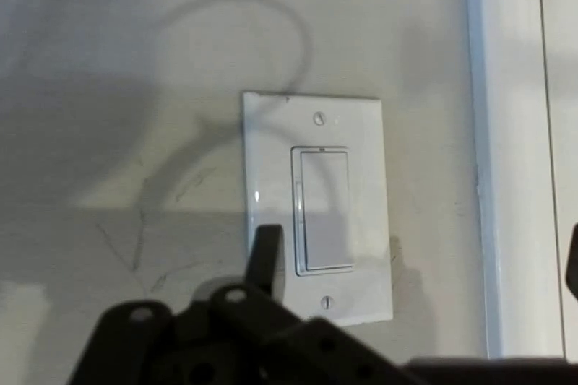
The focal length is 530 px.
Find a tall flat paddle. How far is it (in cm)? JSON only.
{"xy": [325, 209], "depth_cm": 27.7}
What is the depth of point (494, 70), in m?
0.33
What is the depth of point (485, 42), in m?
0.33
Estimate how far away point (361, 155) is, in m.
0.29
